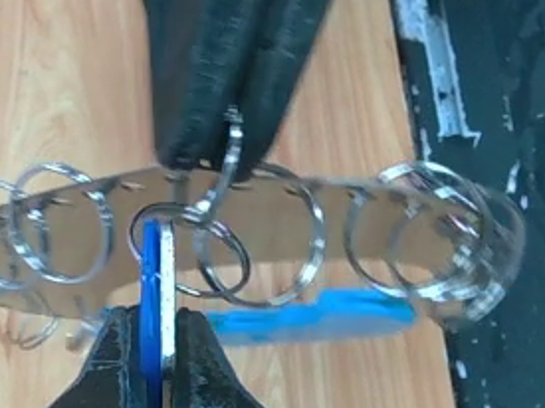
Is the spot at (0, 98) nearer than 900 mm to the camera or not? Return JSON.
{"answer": true}

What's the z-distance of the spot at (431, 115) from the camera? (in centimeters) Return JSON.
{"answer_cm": 40.6}

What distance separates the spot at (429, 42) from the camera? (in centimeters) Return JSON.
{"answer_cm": 41.8}

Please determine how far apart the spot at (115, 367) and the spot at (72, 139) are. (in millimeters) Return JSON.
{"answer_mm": 330}

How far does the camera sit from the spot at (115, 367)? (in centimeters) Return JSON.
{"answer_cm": 11.1}

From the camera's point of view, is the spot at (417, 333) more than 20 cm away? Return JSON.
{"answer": true}

